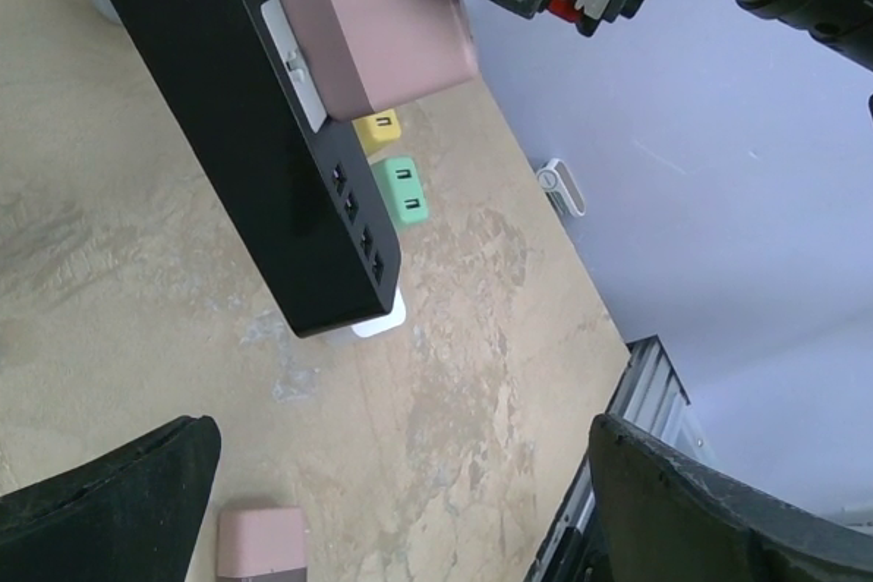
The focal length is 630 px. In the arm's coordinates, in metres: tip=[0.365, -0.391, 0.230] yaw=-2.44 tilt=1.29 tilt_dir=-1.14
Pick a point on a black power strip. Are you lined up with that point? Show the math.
Black power strip: at (292, 181)
Spot straight below the gripper: (101, 489)
Error right in the picture ≈ -0.023 m (measured parallel to the ground, though from here the point appears right of the landing spot)
Error up in the picture ≈ 0.068 m
Picture right, in the arm's axes = (cos(yaw), sin(yaw)) = (cos(-2.44), sin(-2.44)) = (-0.764, -0.645)
Picture up, in the arm's axes = (-sin(yaw), cos(yaw)) = (0.645, -0.764)
Move = error right × picture right + error up × picture up = -0.023 × (-0.764, -0.645) + 0.068 × (0.645, -0.764) = (0.061, -0.037) m
Target = tip + move = (0.365, -0.391) + (0.061, -0.037) = (0.426, -0.428) m
Length of the move = √(0.061² + (-0.037)²) = 0.071 m
Lined up (within 0.02 m)? 0.071 ≥ 0.02, so no
